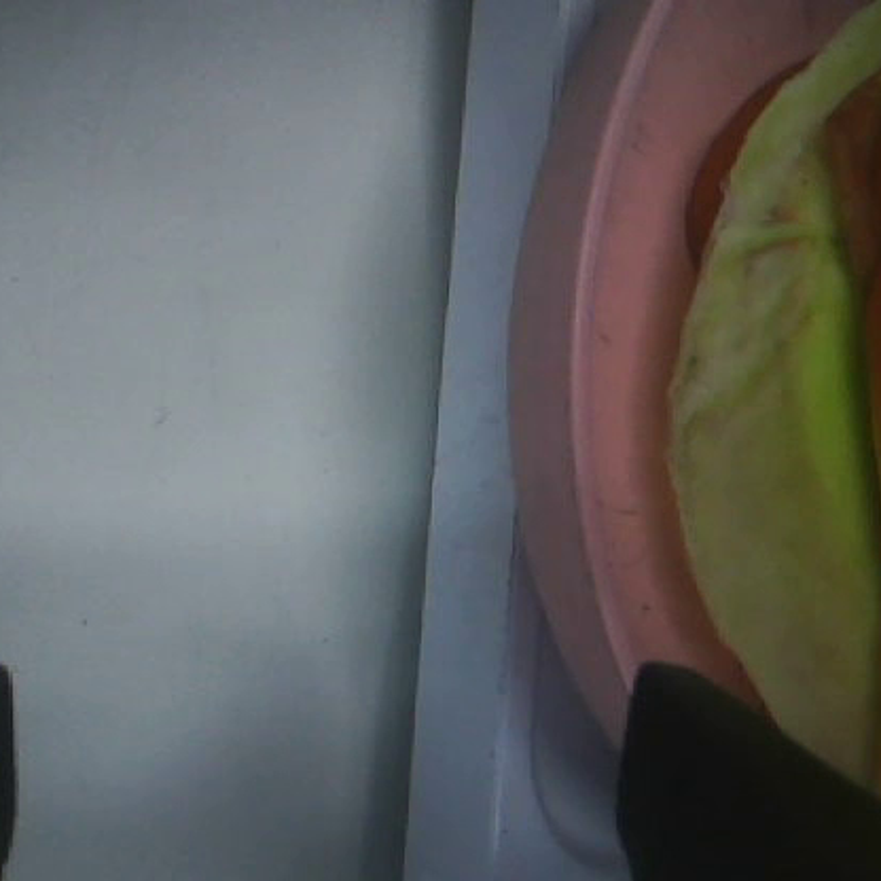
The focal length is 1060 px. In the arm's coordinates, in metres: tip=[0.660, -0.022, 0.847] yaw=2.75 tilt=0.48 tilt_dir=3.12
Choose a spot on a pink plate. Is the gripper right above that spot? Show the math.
Pink plate: pixel (666, 68)
Where the gripper would land: (86, 533)
Error right in the image ≈ 0.089 m
Error up in the image ≈ 0.086 m
Image right, in the arm's axes = (cos(yaw), sin(yaw)) = (cos(2.75), sin(2.75)) = (-0.924, 0.382)
Image up, in the arm's axes = (-sin(yaw), cos(yaw)) = (-0.382, -0.924)
Move = error right · image right + error up · image up = 0.089 · (-0.924, 0.382) + 0.086 · (-0.382, -0.924) = (-0.115, -0.045) m
Target = tip + move = (0.660, -0.022) + (-0.115, -0.045) = (0.545, -0.067) m
Length of the move = √((-0.115)² + (-0.045)²) = 0.123 m
Lined up (within 0.02 m)? 0.123 ≥ 0.02, so no
